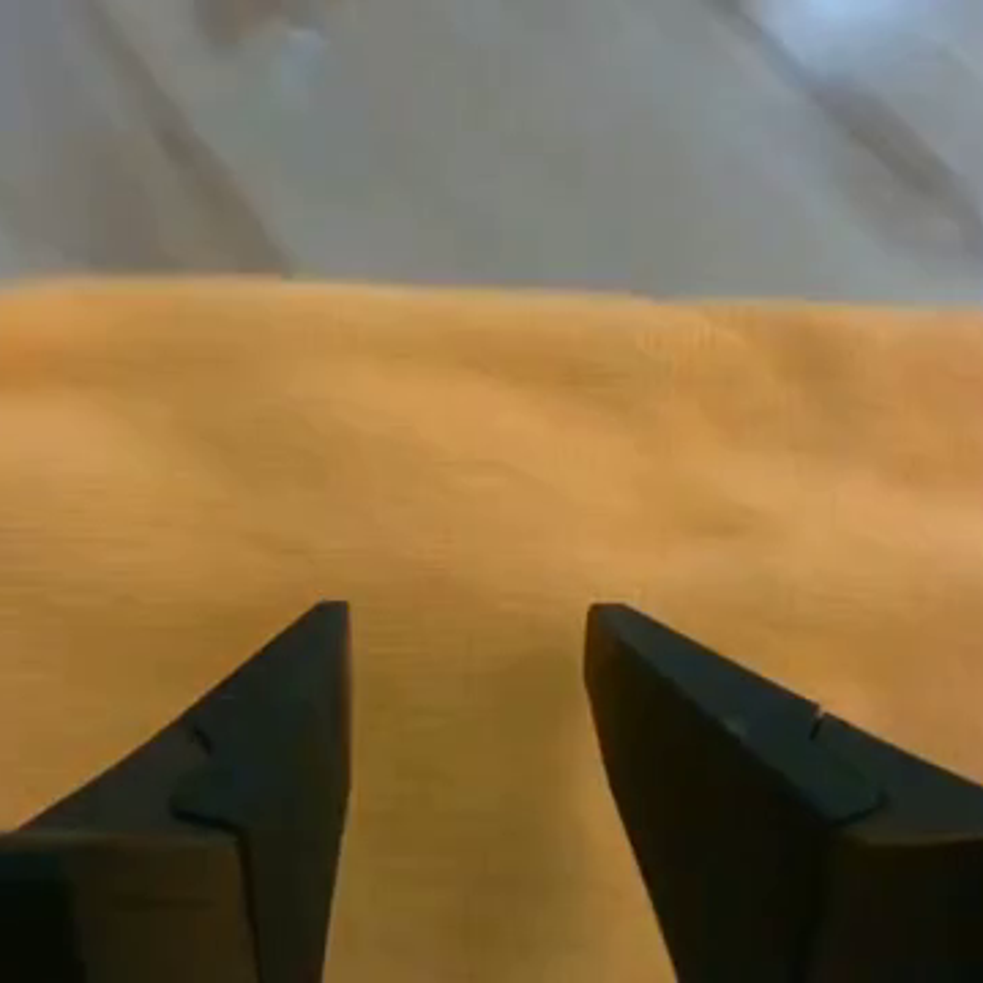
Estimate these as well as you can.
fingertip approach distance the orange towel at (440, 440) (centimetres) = 3.4
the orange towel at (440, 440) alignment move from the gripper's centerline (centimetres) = left 0.6, then up 1.5
